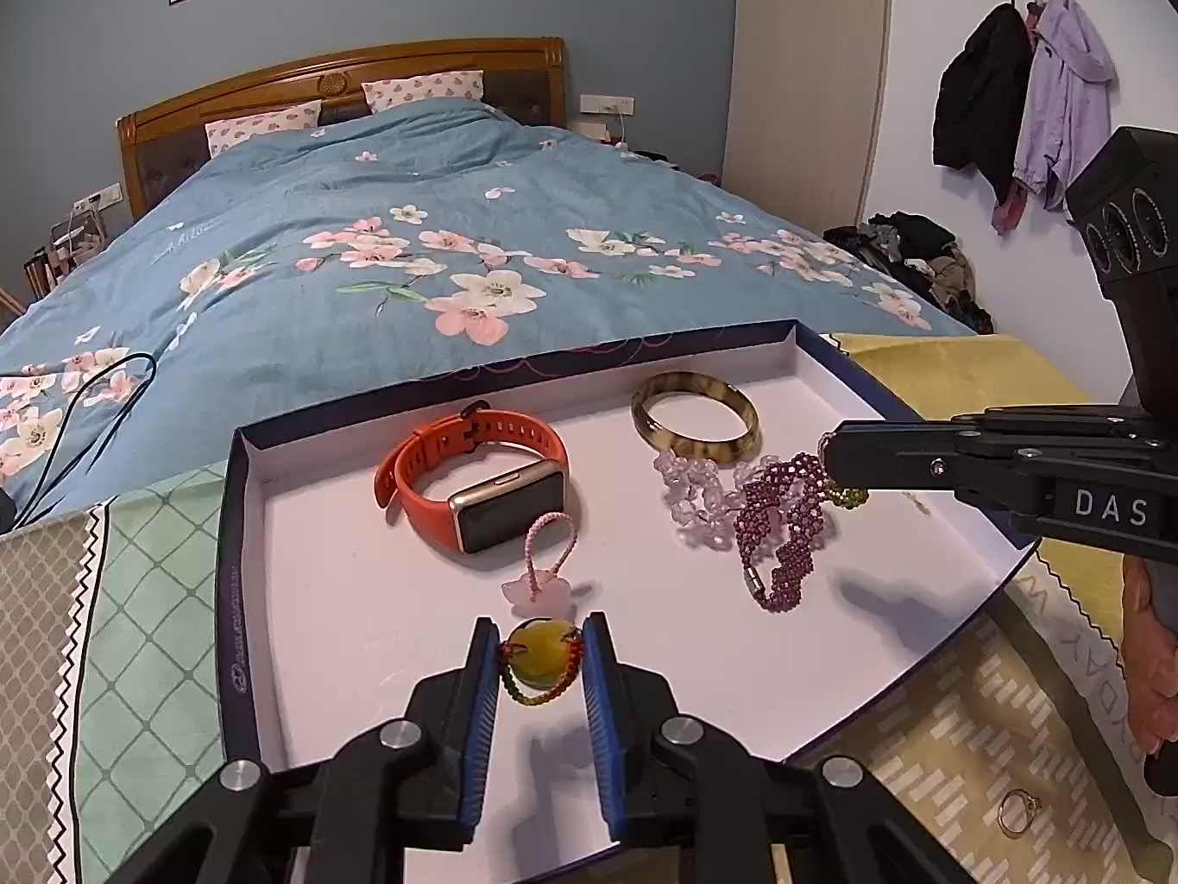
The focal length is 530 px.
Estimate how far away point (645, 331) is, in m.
0.456
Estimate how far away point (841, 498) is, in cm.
15.5
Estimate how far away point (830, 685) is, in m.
0.148
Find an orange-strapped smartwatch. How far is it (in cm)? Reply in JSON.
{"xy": [495, 510], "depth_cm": 17.9}
